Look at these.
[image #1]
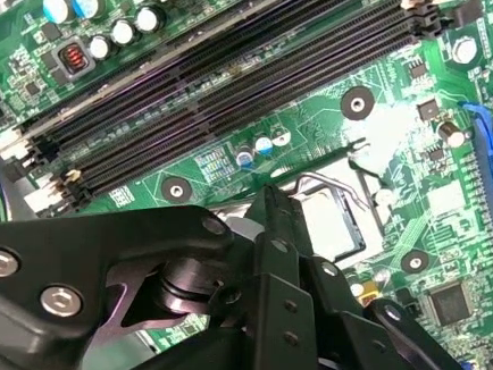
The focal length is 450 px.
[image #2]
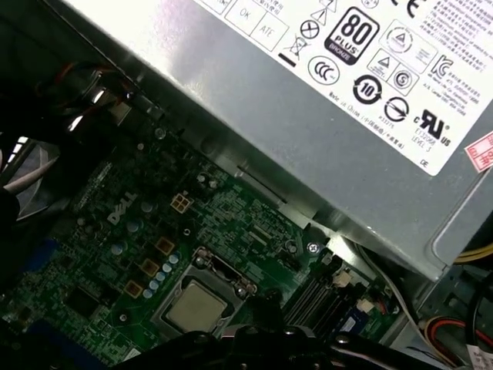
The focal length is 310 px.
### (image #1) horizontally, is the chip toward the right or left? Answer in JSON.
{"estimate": "right"}

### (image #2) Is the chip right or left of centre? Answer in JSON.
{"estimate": "left"}

